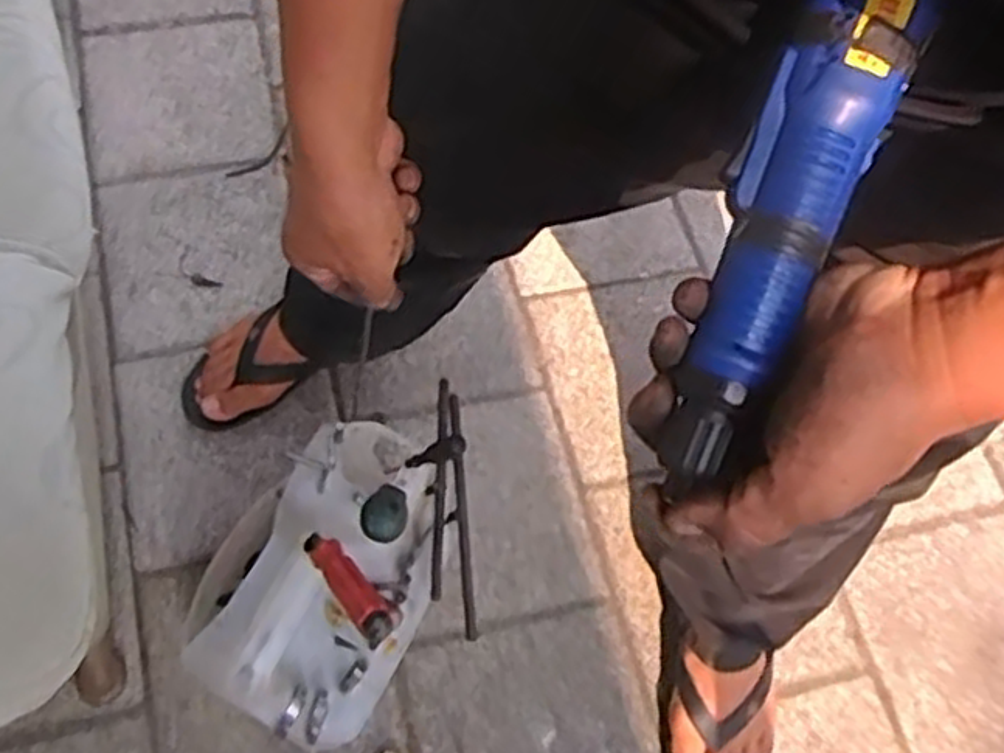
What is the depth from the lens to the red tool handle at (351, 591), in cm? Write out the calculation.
Edge pixels: (312, 534), (389, 636)
True size across the view ≈ 8.9 cm
Size in the image = √((389 − 312)² + (636 − 534)²) = 128 px
Focal length ≈ 970 px
Depth = focal length × true size ÷ size in the image = 970 × 8.9 ÷ 128 = 67.4 cm
